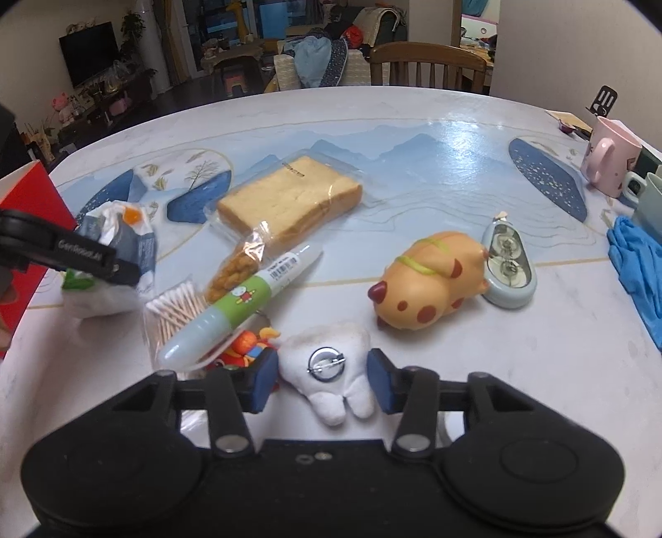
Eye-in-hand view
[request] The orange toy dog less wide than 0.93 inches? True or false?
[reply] false
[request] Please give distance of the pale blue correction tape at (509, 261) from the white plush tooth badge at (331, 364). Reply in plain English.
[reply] They're about 6.3 inches apart.
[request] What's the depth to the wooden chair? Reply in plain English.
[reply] Somewhere near 32.0 inches.
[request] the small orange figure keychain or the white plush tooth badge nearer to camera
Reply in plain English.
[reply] Should be the white plush tooth badge.
